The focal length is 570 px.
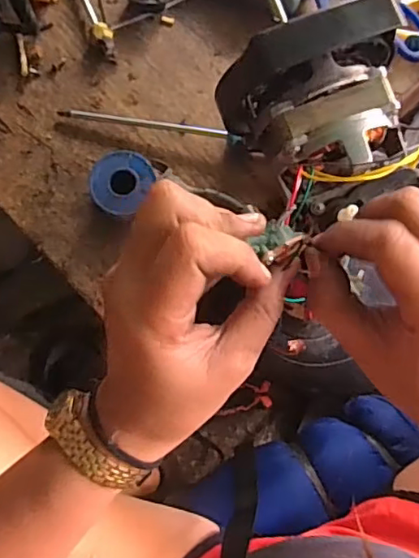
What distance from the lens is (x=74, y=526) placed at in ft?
0.975

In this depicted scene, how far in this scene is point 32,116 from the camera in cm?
52.3

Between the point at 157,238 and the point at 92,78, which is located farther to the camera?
the point at 92,78

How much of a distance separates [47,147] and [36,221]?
0.221 ft

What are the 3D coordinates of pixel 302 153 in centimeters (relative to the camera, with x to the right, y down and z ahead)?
(5.6, -7.3, 33.4)

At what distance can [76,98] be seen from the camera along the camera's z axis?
526mm

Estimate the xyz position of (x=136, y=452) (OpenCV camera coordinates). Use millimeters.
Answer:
(-34, 84, 276)

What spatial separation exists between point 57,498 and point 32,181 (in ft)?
1.018

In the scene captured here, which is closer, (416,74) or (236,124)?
(236,124)

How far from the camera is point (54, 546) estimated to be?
295 mm

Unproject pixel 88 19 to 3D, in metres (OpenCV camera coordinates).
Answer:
(-0.107, -0.234, 0.534)

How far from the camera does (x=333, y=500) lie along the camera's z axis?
556 millimetres

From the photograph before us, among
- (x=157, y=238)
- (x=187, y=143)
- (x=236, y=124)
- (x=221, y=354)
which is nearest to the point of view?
(x=157, y=238)

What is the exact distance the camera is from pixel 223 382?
0.835 feet

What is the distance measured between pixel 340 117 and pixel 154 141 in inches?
8.99

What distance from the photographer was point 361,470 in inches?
21.96

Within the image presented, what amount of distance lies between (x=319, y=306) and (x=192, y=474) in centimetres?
58.8

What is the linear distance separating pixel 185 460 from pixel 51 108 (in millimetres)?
486

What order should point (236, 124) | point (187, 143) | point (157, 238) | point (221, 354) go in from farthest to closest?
point (187, 143) > point (236, 124) > point (221, 354) > point (157, 238)

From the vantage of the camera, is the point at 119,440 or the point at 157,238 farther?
the point at 119,440

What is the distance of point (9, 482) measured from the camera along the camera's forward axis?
0.302 m

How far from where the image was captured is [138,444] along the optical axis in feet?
0.899

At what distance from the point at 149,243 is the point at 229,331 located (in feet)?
0.182
